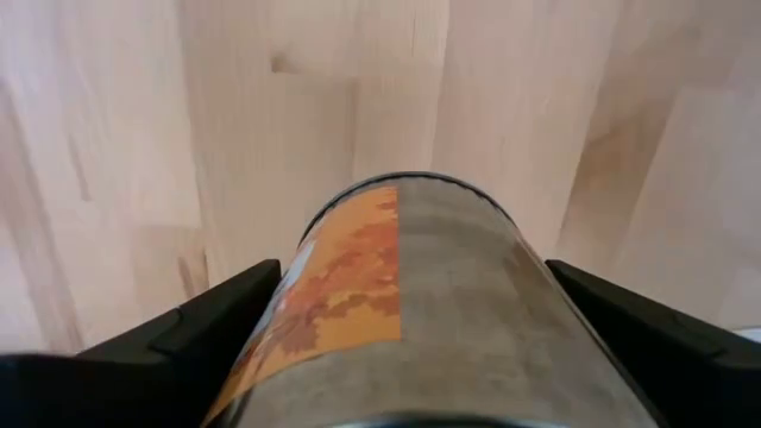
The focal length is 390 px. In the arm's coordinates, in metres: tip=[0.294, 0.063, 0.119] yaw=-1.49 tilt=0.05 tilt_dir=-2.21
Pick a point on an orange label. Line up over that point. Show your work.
Orange label: at (334, 307)
Spot straight below the gripper: (388, 157)
Offset right in the image: about -0.018 m
Offset up in the image: about 0.020 m (measured parallel to the ground, though from here the point appears below the landing spot)
Image right, in the arm's axes = (cos(yaw), sin(yaw)) = (cos(-1.49), sin(-1.49)) = (0.081, -0.997)
Image up, in the arm's axes = (-sin(yaw), cos(yaw)) = (0.997, 0.081)
Move = offset right * image right + offset up * image up = -0.018 * (0.081, -0.997) + 0.020 * (0.997, 0.081) = (0.018, 0.020) m
New position = tip + move = (0.294, 0.063) + (0.018, 0.020) = (0.312, 0.083) m
Distance to move = sqrt(0.018^2 + 0.020^2) = 0.027 m
Already lined up (within 0.02 m)? 0.027 >= 0.02, so no
